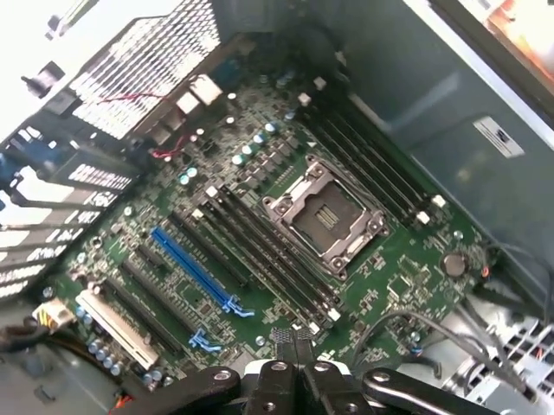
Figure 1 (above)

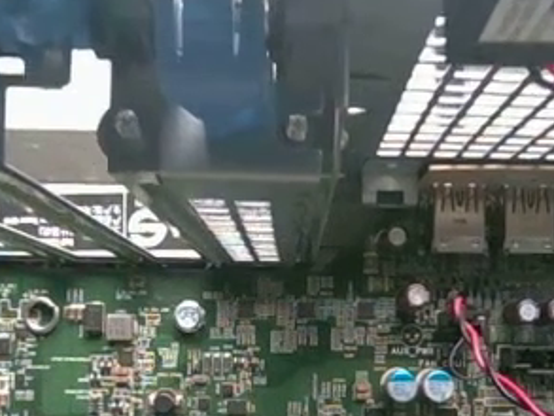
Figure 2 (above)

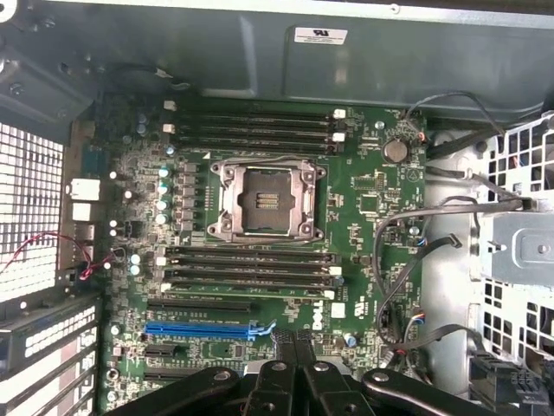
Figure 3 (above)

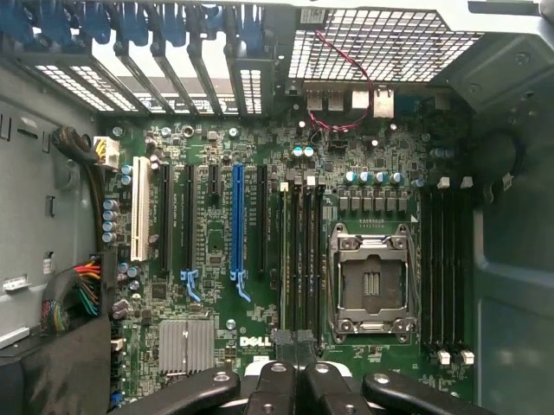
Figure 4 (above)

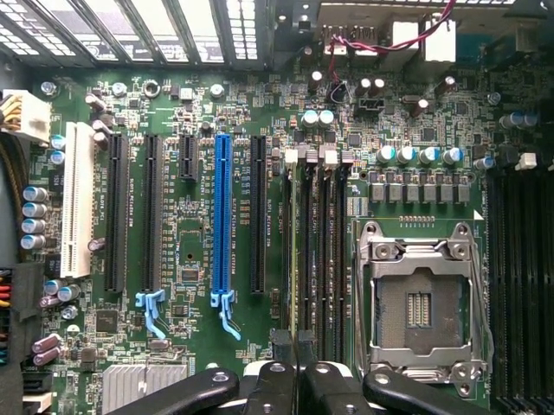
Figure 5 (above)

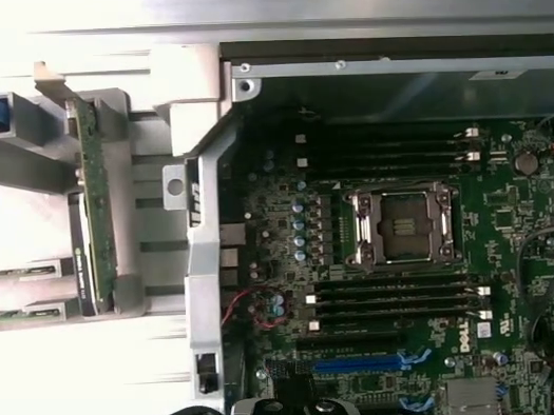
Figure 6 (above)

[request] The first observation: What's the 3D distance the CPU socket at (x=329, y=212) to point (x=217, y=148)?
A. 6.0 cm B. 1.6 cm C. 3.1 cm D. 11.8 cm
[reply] D. 11.8 cm
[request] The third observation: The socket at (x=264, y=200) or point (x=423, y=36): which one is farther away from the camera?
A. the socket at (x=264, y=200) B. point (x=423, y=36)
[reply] A. the socket at (x=264, y=200)
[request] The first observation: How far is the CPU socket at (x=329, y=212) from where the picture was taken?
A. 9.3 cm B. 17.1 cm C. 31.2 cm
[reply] C. 31.2 cm
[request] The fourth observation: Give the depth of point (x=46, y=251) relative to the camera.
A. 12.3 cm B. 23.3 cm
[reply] B. 23.3 cm
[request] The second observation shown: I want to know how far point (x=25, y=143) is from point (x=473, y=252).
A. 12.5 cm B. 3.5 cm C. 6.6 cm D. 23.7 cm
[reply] A. 12.5 cm
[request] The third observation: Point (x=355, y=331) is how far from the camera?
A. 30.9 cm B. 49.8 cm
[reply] A. 30.9 cm
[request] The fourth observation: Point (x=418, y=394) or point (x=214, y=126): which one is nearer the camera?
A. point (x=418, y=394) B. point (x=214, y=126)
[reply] A. point (x=418, y=394)
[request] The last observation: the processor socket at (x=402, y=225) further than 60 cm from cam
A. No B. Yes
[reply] A. No
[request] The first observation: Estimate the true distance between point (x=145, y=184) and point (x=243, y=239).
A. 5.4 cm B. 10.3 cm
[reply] B. 10.3 cm
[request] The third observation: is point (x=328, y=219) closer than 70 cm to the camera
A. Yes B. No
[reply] A. Yes
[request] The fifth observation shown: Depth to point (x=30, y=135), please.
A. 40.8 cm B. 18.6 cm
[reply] B. 18.6 cm
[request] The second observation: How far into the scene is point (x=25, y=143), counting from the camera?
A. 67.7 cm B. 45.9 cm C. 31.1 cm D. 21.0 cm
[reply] D. 21.0 cm
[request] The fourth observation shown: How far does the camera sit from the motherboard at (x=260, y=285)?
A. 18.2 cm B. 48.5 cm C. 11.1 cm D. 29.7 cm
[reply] D. 29.7 cm
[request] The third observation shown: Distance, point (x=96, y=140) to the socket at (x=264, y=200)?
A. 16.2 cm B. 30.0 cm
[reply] A. 16.2 cm
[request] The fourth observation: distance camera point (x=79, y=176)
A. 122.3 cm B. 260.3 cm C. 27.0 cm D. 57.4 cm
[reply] C. 27.0 cm
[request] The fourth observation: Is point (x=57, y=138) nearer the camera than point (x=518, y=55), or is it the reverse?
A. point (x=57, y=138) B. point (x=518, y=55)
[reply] B. point (x=518, y=55)
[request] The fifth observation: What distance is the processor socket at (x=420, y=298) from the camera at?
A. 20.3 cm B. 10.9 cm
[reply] A. 20.3 cm
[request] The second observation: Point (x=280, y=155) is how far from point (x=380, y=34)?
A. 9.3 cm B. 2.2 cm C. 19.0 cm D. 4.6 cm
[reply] B. 2.2 cm
